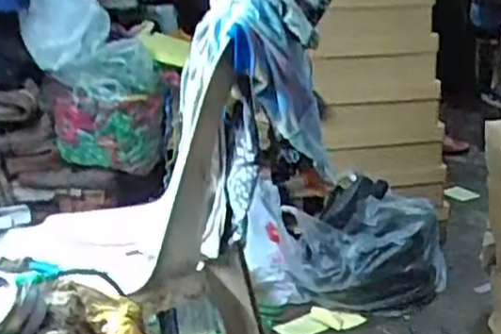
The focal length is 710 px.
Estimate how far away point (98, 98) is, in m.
1.662
